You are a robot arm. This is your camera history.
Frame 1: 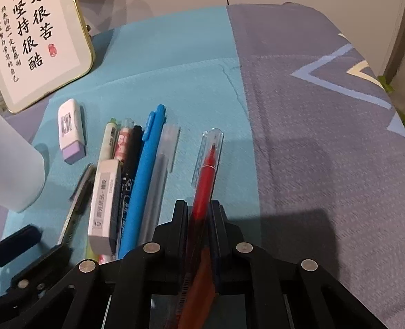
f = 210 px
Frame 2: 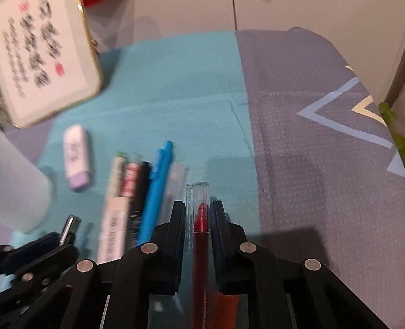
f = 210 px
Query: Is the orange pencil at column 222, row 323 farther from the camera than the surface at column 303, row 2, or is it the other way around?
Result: The surface at column 303, row 2.
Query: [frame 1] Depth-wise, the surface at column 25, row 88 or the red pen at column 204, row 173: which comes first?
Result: The red pen at column 204, row 173.
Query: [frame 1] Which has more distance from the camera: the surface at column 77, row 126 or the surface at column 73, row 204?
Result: The surface at column 77, row 126.
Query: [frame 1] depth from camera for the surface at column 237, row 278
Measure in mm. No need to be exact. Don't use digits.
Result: Sixty-eight millimetres.
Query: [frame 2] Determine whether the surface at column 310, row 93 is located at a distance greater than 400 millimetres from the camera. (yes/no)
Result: No.
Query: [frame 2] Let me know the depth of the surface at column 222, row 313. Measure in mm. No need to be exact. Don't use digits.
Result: One hundred seven millimetres.
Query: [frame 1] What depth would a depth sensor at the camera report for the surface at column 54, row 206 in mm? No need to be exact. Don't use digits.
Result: One hundred fifty-one millimetres.
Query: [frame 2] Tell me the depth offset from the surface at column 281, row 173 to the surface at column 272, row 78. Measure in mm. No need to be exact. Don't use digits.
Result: Sixty-one millimetres.
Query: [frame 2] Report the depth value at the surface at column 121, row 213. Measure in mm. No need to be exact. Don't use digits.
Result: One hundred forty-three millimetres.
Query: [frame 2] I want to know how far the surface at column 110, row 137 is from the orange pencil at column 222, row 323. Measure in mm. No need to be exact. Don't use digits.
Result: One hundred ninety-nine millimetres.
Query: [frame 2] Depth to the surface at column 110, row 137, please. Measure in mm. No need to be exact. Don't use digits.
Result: Two hundred eleven millimetres.
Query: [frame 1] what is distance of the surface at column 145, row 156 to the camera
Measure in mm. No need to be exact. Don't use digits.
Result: One hundred forty-seven millimetres.
